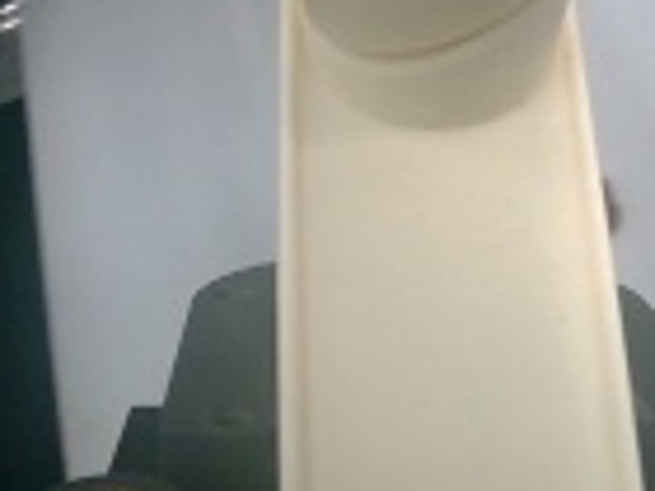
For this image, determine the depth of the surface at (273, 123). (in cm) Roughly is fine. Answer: Somewhere near 27 centimetres.
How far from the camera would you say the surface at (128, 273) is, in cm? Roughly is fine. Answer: Approximately 25 centimetres.
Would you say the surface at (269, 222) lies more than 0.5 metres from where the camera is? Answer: No.
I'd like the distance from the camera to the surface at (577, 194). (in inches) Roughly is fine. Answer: Roughly 3 inches.
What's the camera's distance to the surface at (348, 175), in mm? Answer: Approximately 88 millimetres.
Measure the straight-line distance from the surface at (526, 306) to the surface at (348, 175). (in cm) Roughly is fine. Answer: They're about 2 centimetres apart.
